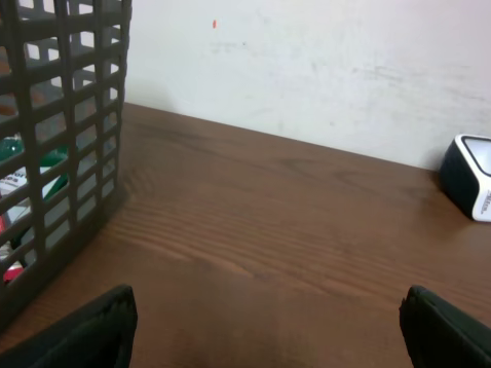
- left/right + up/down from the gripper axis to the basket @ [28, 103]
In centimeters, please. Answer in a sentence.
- The sideways and vertical offset from the gripper's axis to the basket @ [28, 103] is 13.5 centimeters left and 3.1 centimeters up.
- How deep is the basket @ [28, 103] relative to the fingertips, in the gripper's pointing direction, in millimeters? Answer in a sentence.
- The approach-axis offset between the TCP and the basket @ [28, 103] is 118 millimeters.
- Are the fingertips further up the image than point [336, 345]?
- Yes.
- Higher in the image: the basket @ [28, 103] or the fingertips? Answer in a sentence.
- The basket @ [28, 103] is higher in the image.
